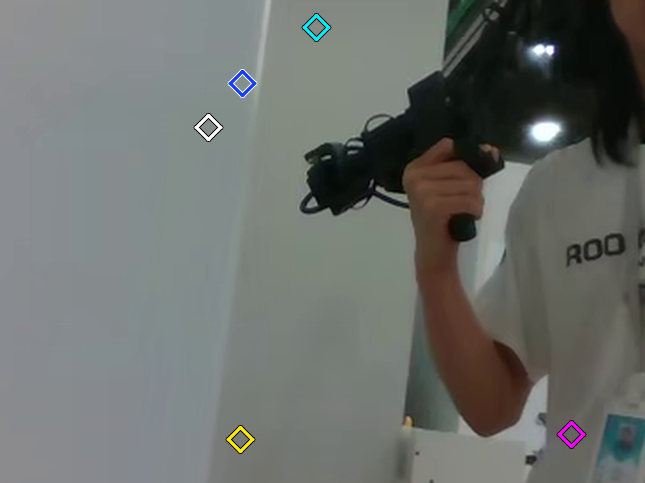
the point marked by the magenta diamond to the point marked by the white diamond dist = 45 centimetres
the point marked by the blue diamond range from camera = 77 centimetres
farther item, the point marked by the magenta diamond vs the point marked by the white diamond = The point marked by the magenta diamond
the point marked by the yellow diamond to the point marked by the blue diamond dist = 109 centimetres
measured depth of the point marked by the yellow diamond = 177 centimetres
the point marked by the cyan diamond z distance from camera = 190 centimetres
